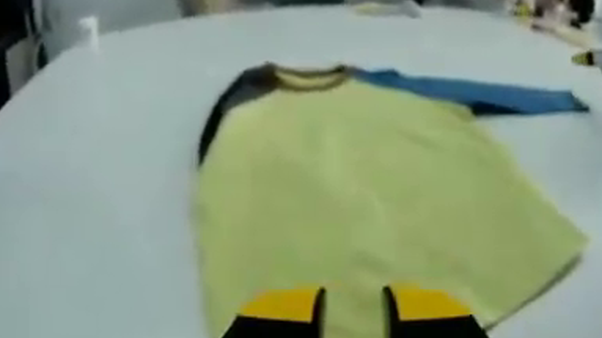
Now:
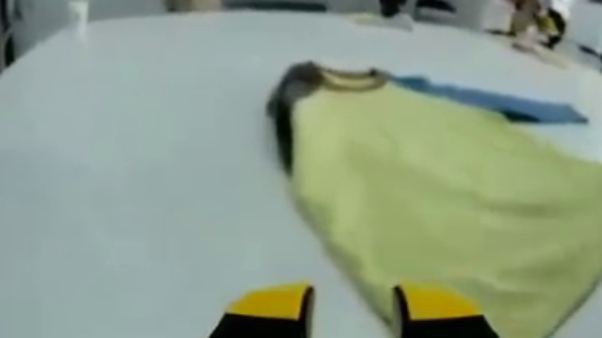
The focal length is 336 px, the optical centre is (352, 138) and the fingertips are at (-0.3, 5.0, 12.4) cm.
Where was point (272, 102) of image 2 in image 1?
[219, 110]
